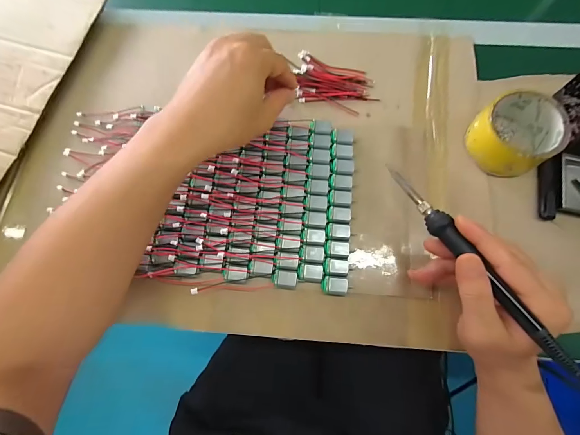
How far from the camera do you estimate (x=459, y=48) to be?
1.298ft

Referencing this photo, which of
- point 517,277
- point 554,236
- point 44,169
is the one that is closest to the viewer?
point 517,277

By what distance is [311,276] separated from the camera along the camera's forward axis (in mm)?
315

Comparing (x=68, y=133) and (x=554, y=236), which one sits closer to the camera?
(x=554, y=236)

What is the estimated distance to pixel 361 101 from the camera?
1.262ft

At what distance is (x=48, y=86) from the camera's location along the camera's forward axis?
0.382m

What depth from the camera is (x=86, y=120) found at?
388 mm

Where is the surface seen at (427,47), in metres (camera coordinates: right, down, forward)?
(0.187, -0.232, 0.401)

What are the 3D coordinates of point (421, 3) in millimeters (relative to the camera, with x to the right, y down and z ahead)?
(446, -726, 1000)

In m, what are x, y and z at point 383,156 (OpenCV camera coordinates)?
(0.115, -0.075, 0.362)

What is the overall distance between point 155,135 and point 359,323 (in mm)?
268

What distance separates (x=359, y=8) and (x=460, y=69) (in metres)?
0.926

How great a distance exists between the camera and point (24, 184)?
37.0 cm

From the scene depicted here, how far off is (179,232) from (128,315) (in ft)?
0.327

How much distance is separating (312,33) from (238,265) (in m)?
0.339

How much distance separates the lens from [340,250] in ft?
1.061

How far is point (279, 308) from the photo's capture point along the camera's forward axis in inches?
12.68

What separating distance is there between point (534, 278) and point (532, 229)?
0.144m

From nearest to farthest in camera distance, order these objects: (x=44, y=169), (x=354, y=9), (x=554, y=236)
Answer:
(x=554, y=236), (x=44, y=169), (x=354, y=9)

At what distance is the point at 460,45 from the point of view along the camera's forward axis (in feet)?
1.305

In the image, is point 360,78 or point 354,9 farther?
point 354,9

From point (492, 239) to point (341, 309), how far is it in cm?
15.9
